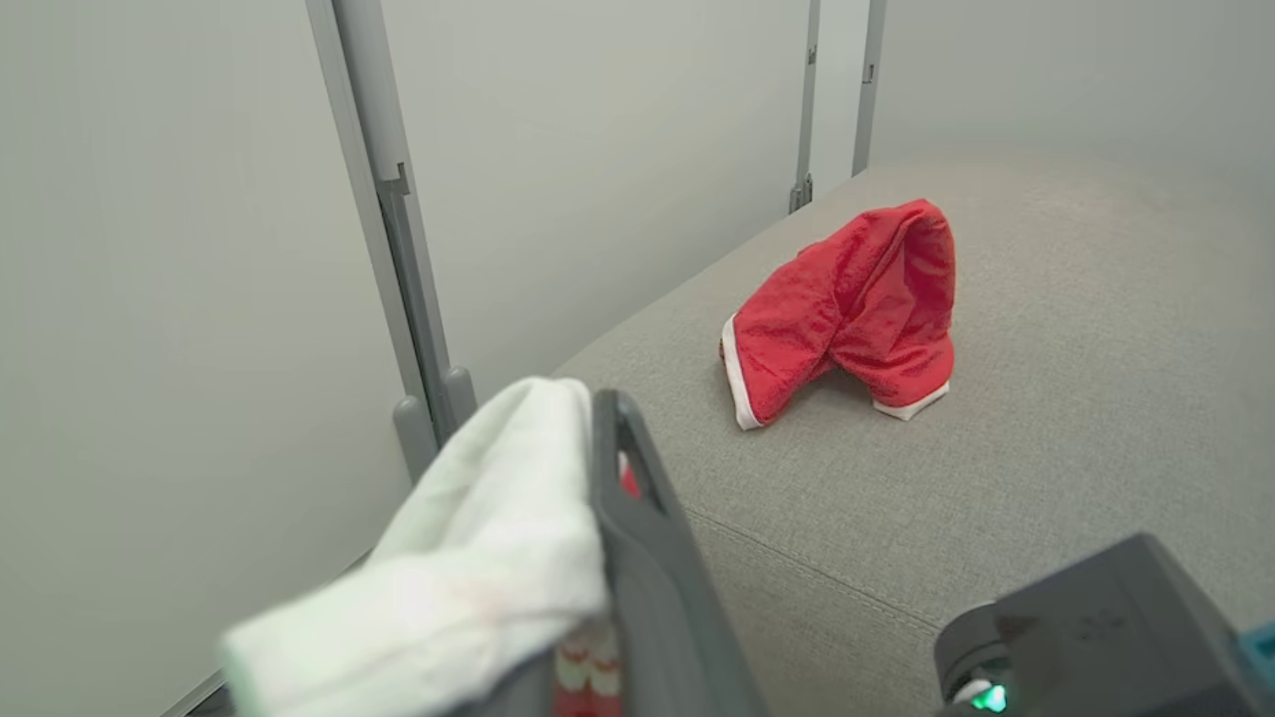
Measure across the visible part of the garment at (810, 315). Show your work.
Actual size ~ 16.4 cm
Opposite edges: (725, 321), (952, 307)
Apparent size = sqrt((952 - 725)**2 + (321 - 307)**2) = 227 px
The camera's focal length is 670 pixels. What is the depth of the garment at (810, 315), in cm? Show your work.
Depth = focal length * actual size / apparent size = 670 * 16.4 / 227 = 48.4 cm
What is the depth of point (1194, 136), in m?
1.094
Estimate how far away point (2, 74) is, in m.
0.435
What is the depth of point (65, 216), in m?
0.486
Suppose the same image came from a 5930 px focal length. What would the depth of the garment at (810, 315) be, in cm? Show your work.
Depth = focal length * actual size / apparent size = 5930 * 16.4 / 227 = 428.4 cm
